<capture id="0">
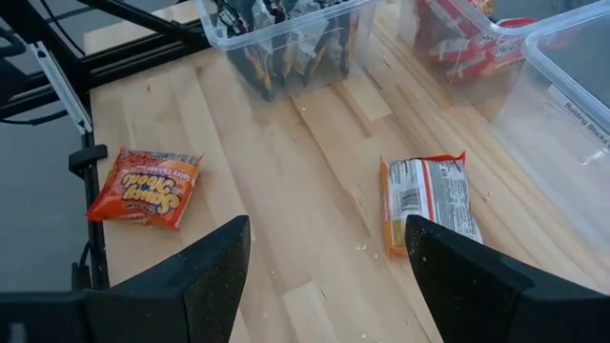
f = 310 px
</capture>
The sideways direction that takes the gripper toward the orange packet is left.
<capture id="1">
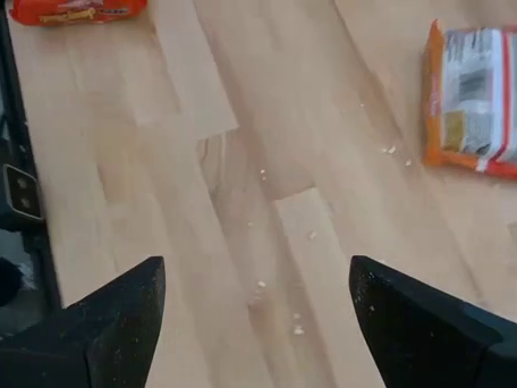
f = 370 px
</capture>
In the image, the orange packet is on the right.
